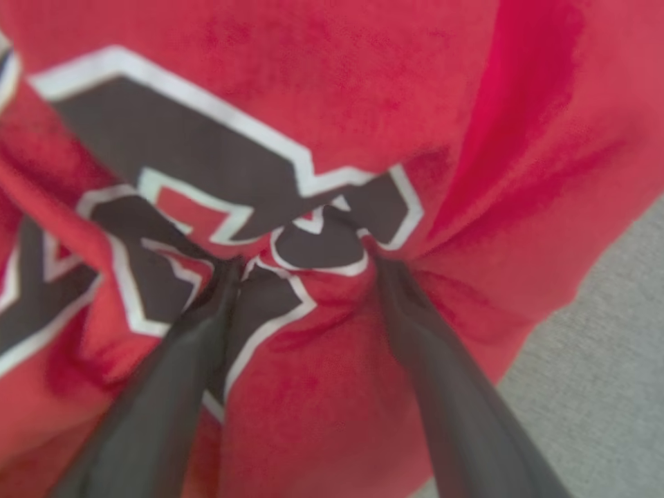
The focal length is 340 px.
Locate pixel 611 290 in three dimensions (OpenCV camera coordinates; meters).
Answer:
(0.093, 0.014, 0.113)

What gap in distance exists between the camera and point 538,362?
11.3 centimetres

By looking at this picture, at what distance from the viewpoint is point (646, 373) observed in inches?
4.67

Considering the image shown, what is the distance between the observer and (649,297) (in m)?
0.12

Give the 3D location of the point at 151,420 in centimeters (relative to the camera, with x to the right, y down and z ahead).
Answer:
(-3.1, 2.9, 5.7)

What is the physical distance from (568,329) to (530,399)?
1.05 inches

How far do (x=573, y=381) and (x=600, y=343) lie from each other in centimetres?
1.6

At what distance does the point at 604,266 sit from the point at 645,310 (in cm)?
2.4

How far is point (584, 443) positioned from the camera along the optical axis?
120mm

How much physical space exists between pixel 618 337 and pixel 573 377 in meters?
0.02

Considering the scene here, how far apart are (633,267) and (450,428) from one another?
10.0 cm

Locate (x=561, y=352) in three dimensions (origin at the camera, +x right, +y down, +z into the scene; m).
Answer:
(0.076, 0.034, 0.114)

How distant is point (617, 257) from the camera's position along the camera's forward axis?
0.11 m

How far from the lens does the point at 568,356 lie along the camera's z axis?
11.4cm

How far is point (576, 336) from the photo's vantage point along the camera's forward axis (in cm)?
11.3

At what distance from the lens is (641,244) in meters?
0.11

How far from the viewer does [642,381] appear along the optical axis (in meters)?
0.12
